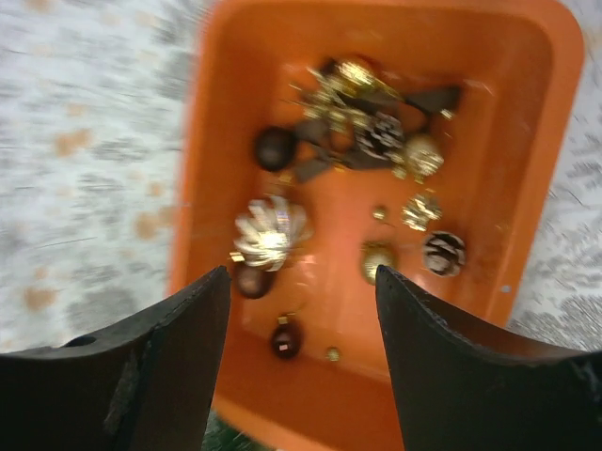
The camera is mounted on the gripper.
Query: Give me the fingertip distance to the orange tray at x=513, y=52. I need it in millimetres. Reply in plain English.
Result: From the end effector fingertips to the orange tray at x=513, y=52 it is 239 mm.
